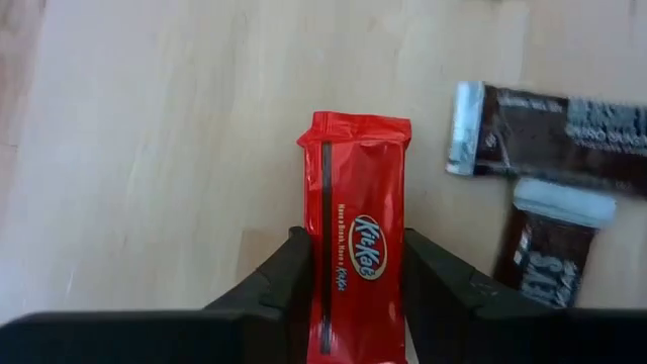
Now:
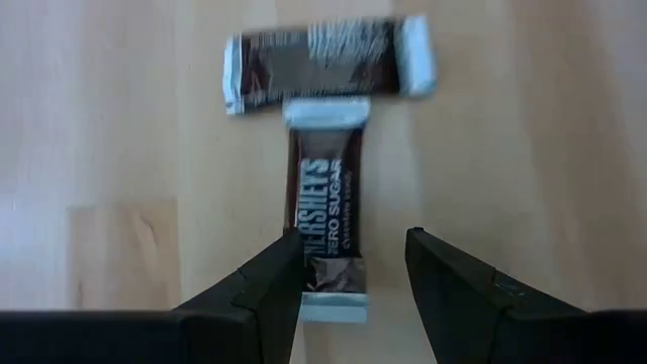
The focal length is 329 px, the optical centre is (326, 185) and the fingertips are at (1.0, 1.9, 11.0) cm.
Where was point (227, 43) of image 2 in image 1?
[461, 89]
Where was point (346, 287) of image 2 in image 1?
out of view
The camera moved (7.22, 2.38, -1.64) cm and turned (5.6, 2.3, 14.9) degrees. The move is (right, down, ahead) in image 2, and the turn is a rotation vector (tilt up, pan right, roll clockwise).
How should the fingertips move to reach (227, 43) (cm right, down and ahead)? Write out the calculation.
Match in image 1: (461, 89)
Lens distortion: small
Corrected for the turn = (461, 89) rotated by (-5.6, -2.3, -14.9) degrees = (419, 96)
Disparity in x = 419 − 227 = 192 px
Pixels from centre = 419 − 326 = 93 px
Depth = (focal length × move right − pixels from centre × move ahead) ÷ disparity = (329 × 7.22 − 93 × (-1.64)) ÷ 192 = (2375.38 − (-152.52)) ÷ 192 = 2527.9 ÷ 192 = 13.2 cm
Right of the camera = (x − centre x) × depth ÷ focal length = (227 − 326) × 13.2 ÷ 329 = -4.0 cm
Down from the camera = (y − centre y) × depth ÷ focal length = (43 − 185) × 13.2 ÷ 329 = -5.7 cm
From the fingertips = (right, down, depth) − fingertips = (-4.0, -5.7, 13.2) − (1.0, 1.9, 11.0) = (-5.0, -7.6, 2.2) cm
Between the fingers? no
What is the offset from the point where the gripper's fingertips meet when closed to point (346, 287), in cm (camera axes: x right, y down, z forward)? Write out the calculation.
Match in image 1: out of view, so can't triangulate
Estimated depth ≈ 10.9 cm
Right of the camera = (x − centre x) × depth ÷ focal length = (346 − 326) × 10.9 ÷ 329 = 0.7 cm
Down from the camera = (y − centre y) × depth ÷ focal length = (287 − 185) × 10.9 ÷ 329 = 3.4 cm
From the fingertips = (right, down, depth) − fingertips = (0.7, 3.4, 10.9) − (1.0, 1.9, 11.0) = (-0.3, 1.5, -0.1) cm
Between the fingers? maybe
